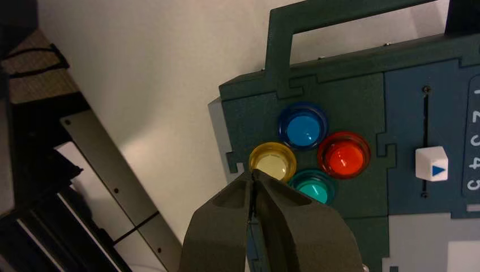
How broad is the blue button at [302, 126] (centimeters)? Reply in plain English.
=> For the blue button at [302, 126], the width is 3.1 centimeters.
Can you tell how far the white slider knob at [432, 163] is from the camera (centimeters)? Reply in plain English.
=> The camera sees the white slider knob at [432, 163] at a depth of 13.5 centimeters.
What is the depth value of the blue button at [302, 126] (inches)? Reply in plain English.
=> The z-distance from the camera to the blue button at [302, 126] is 5.8 inches.
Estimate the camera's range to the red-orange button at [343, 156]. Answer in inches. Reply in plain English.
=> The red-orange button at [343, 156] appears at a camera distance of 5.8 inches.
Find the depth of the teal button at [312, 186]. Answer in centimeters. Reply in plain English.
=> The teal button at [312, 186] has a depth from the camera of 16.0 centimeters.
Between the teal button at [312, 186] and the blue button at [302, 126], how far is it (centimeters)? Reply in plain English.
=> Straight-line distance, the blue button at [302, 126] to the teal button at [312, 186]: 4.2 centimeters.
